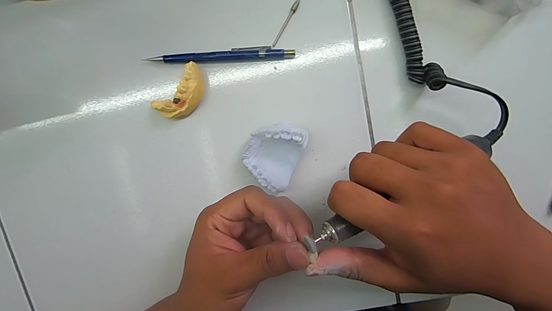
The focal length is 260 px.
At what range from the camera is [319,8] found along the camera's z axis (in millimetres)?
235

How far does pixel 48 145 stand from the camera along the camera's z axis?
0.32 m

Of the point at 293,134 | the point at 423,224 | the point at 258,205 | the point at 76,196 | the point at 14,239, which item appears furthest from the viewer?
the point at 76,196

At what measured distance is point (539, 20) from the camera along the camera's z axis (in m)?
0.22

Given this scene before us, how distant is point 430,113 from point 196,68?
0.716ft

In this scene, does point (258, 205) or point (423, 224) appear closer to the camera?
point (423, 224)

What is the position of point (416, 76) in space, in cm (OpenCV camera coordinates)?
(12.4, -7.0, 22.8)

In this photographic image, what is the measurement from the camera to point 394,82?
236 millimetres

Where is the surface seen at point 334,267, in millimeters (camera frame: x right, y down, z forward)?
(36, 69, 158)

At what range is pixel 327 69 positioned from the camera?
0.24 meters

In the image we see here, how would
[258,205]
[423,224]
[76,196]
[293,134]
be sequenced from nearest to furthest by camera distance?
[423,224] < [258,205] < [293,134] < [76,196]

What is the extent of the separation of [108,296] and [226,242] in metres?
0.29

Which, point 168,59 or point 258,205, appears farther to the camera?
point 168,59

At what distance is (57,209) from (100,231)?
0.06 metres

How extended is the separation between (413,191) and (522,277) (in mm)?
86

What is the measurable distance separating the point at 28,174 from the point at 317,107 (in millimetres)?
337

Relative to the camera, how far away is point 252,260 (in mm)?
173

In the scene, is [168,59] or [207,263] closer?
[207,263]

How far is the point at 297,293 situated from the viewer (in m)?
0.27

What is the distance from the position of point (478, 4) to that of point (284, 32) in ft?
0.55

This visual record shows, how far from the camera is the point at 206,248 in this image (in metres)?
0.18

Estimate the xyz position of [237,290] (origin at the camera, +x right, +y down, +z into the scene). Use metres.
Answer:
(-0.026, 0.090, 0.172)

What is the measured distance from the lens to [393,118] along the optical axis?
0.798 ft
